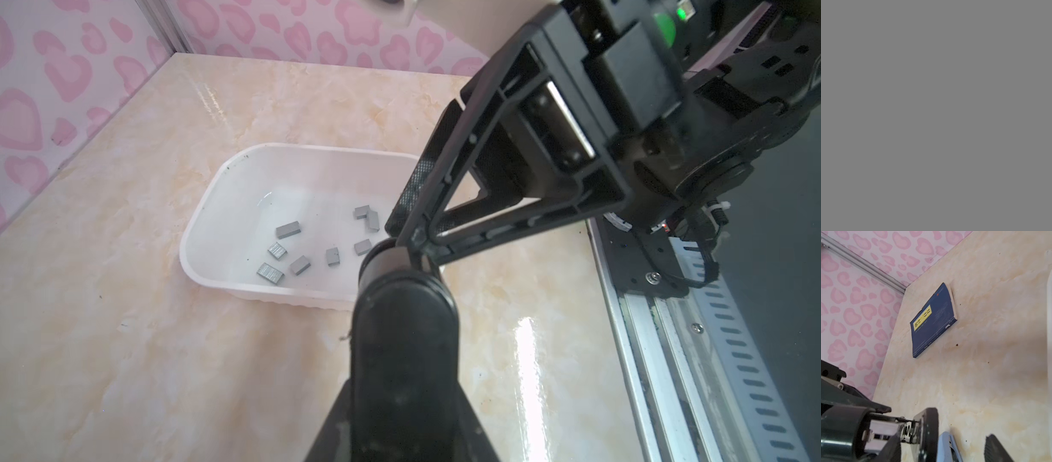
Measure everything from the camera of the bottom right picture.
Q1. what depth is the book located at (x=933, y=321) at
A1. 50.1 cm

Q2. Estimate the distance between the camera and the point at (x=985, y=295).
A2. 37.7 cm

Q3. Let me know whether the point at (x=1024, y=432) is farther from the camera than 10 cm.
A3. yes

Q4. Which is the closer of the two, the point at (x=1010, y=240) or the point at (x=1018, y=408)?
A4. the point at (x=1018, y=408)

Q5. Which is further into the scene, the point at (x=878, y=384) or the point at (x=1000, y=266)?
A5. the point at (x=878, y=384)

